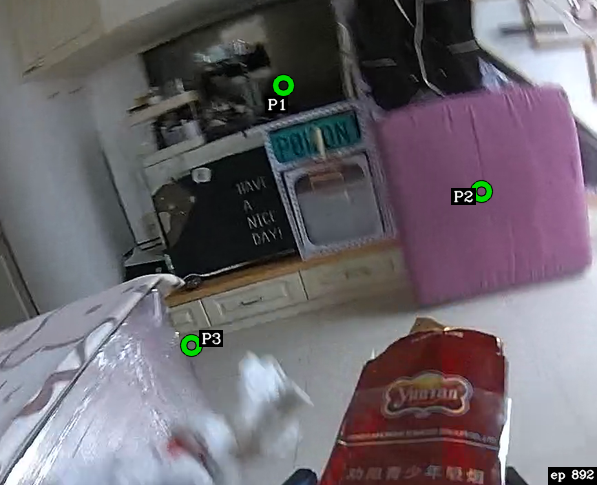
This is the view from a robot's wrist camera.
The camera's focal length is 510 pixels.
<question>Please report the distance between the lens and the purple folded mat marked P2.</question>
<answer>1.77 m</answer>
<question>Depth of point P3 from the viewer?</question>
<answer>2.35 m</answer>
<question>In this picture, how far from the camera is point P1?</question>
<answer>2.38 m</answer>
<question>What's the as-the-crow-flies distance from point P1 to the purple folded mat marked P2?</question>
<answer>1.11 m</answer>
